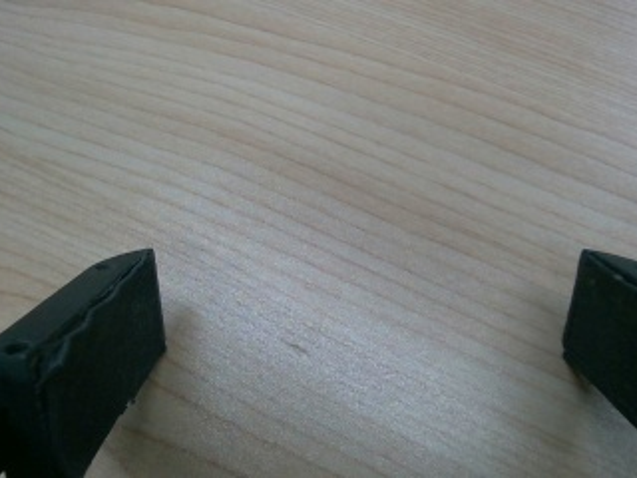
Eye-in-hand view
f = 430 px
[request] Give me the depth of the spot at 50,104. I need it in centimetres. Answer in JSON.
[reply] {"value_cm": 13.1}
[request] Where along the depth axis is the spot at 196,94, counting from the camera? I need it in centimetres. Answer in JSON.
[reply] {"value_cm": 13.2}
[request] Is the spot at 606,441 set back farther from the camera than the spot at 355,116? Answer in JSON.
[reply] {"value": false}
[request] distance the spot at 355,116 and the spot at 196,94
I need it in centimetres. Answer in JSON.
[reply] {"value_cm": 4.9}
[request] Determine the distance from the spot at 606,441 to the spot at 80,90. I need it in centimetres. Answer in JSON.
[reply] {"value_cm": 16.4}
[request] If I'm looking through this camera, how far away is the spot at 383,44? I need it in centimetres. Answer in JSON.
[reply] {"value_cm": 14.0}
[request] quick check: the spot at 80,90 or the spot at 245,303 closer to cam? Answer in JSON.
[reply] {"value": "spot at 245,303"}
